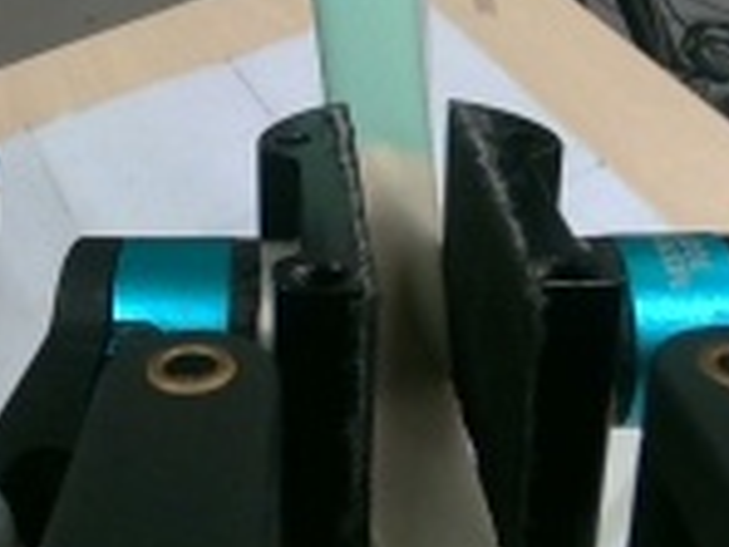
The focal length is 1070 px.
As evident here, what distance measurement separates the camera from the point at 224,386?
6.2cm

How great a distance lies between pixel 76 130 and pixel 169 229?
0.350 ft

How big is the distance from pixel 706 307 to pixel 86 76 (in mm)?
626

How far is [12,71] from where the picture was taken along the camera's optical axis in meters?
0.664

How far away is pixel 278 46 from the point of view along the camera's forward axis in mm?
655

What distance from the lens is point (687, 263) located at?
0.079m

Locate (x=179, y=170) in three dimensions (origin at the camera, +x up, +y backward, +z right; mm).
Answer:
(58, -584, -103)

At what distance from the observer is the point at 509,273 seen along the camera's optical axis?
0.266 ft

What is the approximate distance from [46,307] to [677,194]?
1.052 feet

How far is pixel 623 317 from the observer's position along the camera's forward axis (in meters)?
0.076

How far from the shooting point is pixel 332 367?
0.074 metres

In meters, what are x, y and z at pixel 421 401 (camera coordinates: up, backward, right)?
(-0.011, -0.099, 0.005)

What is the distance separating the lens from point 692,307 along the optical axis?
3.02 inches

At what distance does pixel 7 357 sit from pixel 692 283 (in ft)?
1.541

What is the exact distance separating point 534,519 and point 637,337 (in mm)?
15

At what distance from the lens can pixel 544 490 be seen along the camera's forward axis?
3.14 inches

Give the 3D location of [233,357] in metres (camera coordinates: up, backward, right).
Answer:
(-0.005, -0.065, -0.008)
